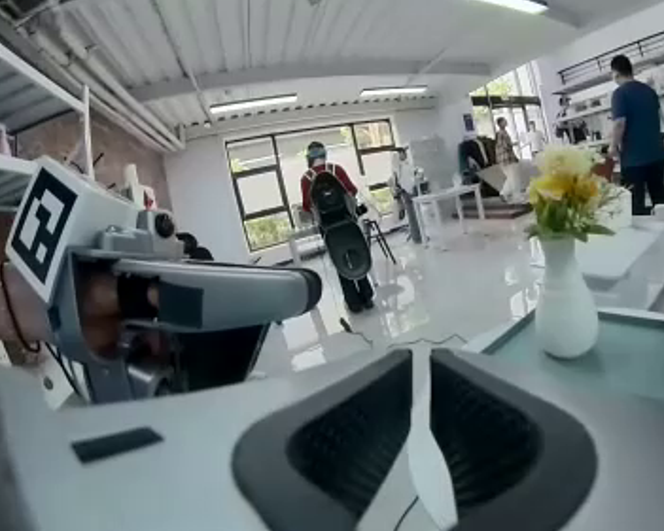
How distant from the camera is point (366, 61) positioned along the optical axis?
133.26 inches

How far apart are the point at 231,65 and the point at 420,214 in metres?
3.225

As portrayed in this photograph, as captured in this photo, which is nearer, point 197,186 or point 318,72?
point 318,72

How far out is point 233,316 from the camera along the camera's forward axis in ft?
0.423

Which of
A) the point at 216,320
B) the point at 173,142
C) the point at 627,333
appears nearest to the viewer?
the point at 216,320

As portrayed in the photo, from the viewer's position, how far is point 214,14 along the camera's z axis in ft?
6.613

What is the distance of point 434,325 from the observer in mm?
1950

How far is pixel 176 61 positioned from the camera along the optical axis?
2665 millimetres

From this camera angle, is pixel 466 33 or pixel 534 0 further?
pixel 466 33

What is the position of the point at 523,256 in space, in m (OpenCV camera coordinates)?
(1.899, -0.034, 2.462)

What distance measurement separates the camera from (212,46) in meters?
2.541

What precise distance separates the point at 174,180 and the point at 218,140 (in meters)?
1.045

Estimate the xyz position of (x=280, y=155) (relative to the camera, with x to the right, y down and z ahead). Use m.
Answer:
(-1.017, -1.994, 5.199)

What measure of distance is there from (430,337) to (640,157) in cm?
226.3

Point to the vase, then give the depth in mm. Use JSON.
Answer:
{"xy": [568, 307], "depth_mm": 326}

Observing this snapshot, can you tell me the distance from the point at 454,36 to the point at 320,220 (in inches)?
126.94

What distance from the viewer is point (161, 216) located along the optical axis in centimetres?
19.7

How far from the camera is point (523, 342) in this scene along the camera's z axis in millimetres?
440
